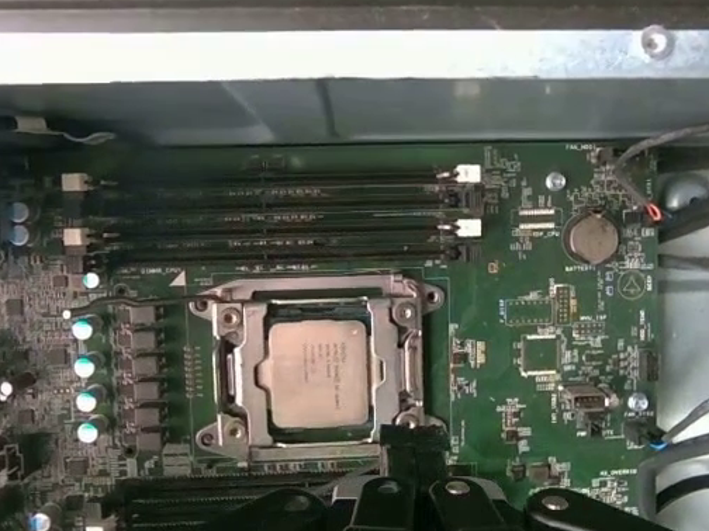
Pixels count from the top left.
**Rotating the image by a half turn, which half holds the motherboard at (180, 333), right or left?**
right

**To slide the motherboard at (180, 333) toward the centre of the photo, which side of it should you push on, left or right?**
left

